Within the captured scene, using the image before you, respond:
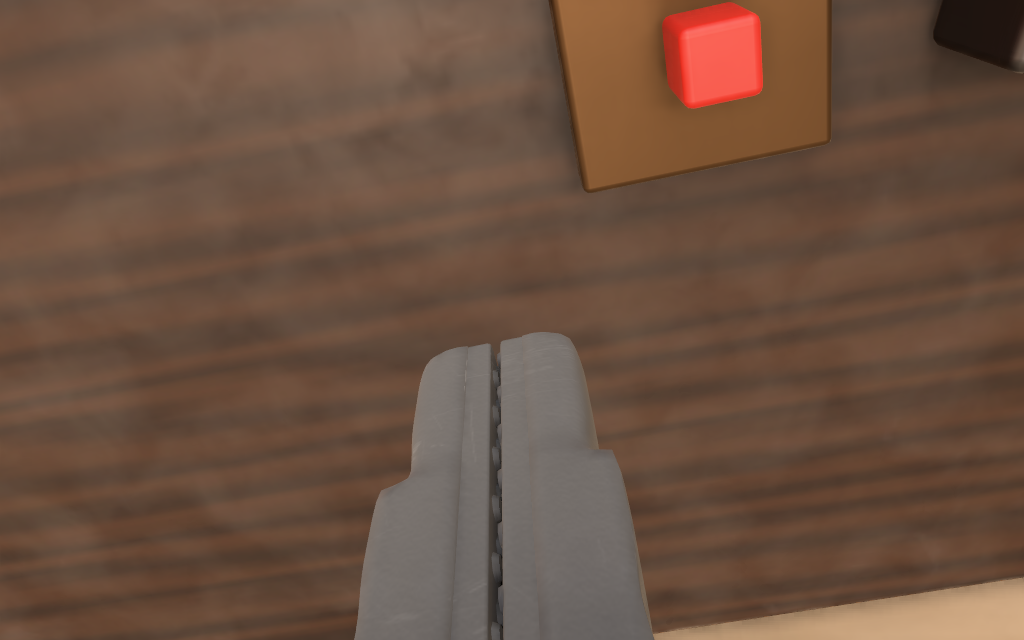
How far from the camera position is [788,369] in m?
0.340

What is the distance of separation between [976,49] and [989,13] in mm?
11

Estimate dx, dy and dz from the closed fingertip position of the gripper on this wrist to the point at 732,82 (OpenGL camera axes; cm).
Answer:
(6.7, 6.8, -8.7)

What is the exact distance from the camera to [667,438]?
0.359m

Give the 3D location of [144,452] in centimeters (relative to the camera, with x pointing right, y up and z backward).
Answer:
(-17.5, -6.3, -35.7)

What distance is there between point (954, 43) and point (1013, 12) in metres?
0.029

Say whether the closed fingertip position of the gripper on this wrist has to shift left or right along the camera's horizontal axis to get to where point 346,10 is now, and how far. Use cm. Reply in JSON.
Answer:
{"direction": "left", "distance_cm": 5.6}

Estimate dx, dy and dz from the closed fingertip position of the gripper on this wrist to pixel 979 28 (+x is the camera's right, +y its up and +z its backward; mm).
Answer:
(151, 90, -104)

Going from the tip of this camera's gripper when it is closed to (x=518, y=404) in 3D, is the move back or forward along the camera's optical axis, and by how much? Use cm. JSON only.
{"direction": "back", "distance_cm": 4.0}

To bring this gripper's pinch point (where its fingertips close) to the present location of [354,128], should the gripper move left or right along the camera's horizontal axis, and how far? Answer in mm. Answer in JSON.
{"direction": "left", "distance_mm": 58}

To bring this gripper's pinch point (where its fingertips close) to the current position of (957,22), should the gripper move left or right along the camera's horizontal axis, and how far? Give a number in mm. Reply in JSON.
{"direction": "right", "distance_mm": 150}

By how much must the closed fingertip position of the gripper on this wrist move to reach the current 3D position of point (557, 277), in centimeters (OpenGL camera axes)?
(2.0, 1.5, -18.0)

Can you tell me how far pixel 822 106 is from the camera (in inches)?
10.19

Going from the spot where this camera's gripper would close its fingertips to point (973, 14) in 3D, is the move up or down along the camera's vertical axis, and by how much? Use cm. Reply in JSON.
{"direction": "up", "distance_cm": 9.6}

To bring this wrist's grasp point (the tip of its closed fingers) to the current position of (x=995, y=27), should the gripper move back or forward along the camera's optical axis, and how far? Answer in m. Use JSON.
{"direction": "forward", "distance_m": 0.097}

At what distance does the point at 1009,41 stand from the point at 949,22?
3.5 centimetres

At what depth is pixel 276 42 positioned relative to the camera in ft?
0.872

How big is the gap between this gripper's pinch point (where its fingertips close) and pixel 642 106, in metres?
0.149

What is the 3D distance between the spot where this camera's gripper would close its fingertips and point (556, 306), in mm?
188

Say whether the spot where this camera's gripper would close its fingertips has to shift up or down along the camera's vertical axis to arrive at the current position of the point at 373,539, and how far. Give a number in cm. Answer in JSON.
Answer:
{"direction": "down", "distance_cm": 2.6}
